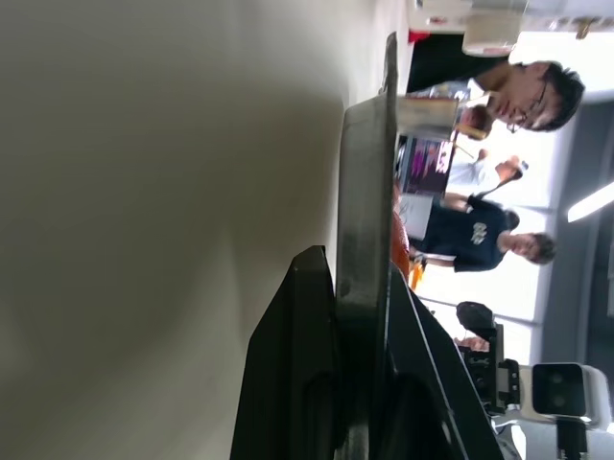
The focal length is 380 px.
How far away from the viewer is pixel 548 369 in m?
0.316

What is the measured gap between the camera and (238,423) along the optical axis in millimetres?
60

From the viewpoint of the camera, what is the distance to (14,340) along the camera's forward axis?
2.21 inches

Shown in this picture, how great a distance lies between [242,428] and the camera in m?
0.059

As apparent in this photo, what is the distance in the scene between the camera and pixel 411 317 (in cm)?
6.7

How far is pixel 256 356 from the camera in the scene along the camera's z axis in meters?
0.064

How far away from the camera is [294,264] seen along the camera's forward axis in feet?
0.269
